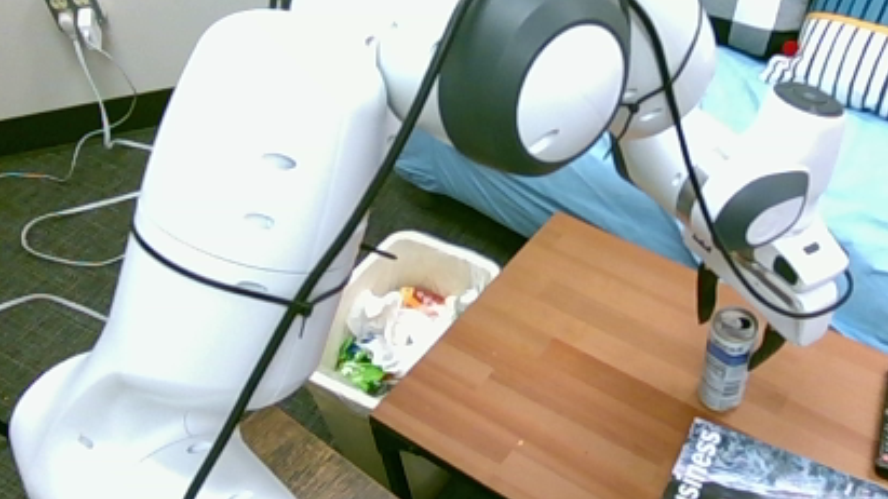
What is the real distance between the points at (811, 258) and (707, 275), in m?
0.172
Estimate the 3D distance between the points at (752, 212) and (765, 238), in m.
0.046
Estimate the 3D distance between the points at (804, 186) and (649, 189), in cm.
14.0
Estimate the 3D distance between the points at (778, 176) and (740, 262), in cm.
19.1
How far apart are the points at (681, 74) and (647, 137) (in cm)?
6.3
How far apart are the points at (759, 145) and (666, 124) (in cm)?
20.1
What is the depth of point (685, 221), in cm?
78.1
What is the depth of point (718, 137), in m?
0.770
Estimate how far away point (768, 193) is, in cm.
73.7
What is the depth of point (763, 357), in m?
0.960
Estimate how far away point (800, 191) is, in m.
0.758
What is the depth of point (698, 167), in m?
0.756
